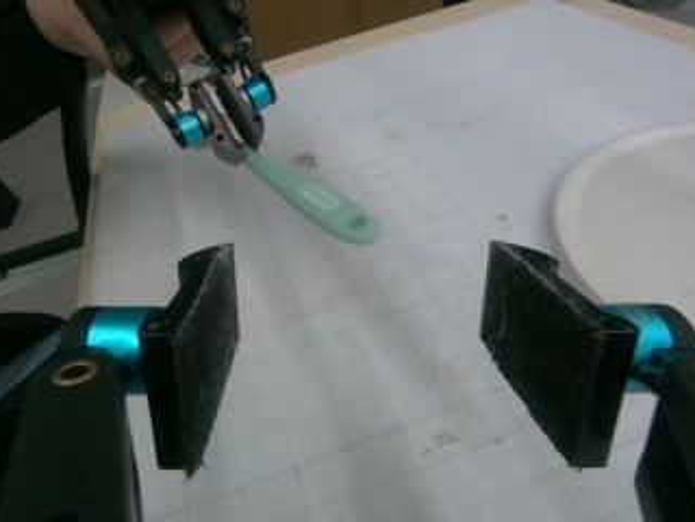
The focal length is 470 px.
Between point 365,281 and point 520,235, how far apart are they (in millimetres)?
93

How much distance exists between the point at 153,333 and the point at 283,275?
214 mm

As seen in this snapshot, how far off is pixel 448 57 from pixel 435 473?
0.399 m

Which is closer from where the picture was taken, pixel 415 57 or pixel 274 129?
pixel 274 129

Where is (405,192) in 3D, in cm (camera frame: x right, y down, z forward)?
(3.8, -4.6, 32.3)

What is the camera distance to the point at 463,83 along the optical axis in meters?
0.424

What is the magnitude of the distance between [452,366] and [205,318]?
16.6cm

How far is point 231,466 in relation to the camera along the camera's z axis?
0.202 metres

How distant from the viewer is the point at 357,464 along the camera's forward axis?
196 millimetres

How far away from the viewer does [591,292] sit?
23.2 centimetres

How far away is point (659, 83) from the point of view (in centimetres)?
37.6

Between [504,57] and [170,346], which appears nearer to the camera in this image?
[170,346]

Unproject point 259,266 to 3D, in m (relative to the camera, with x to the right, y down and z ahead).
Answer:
(-0.055, 0.003, 0.290)

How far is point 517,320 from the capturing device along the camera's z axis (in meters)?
0.089

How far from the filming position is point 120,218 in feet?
1.146

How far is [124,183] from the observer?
385mm

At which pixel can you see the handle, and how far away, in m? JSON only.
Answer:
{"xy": [316, 201], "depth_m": 0.170}
